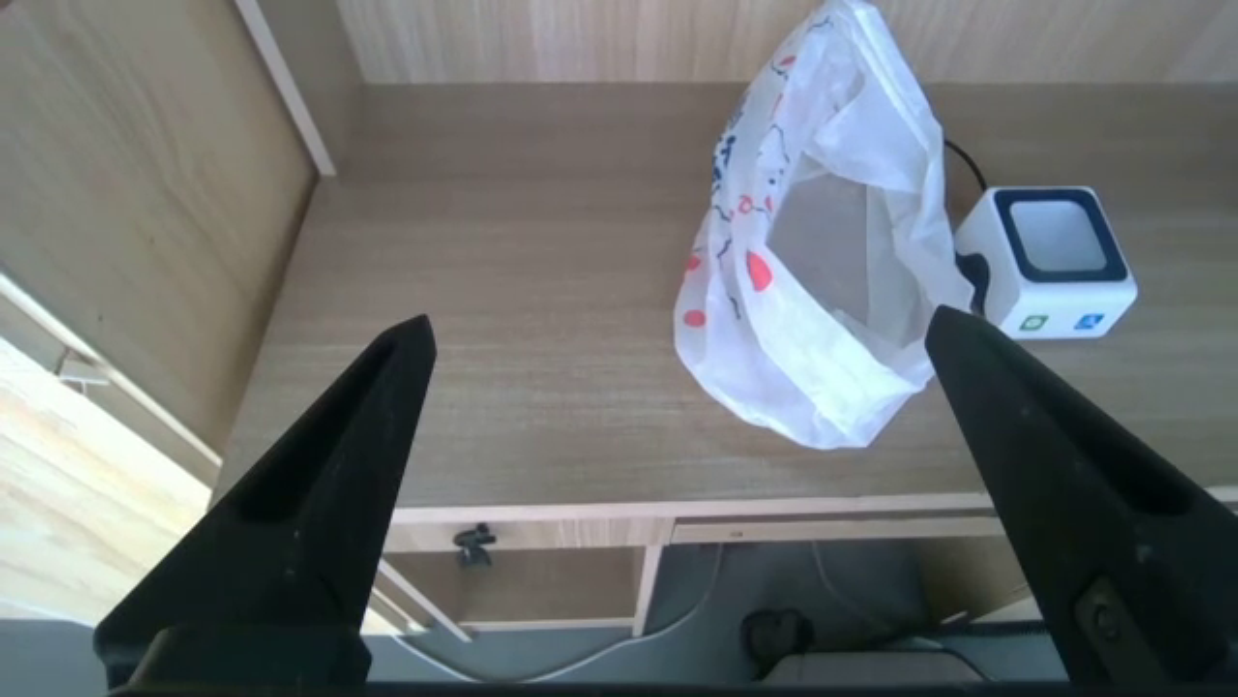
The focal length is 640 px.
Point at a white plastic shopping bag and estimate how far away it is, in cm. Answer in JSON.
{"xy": [823, 252], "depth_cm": 52.7}
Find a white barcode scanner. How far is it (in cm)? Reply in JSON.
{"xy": [1055, 262], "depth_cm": 45.9}
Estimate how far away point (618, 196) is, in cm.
56.0
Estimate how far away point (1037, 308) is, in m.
0.459
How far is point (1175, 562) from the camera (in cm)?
7.0
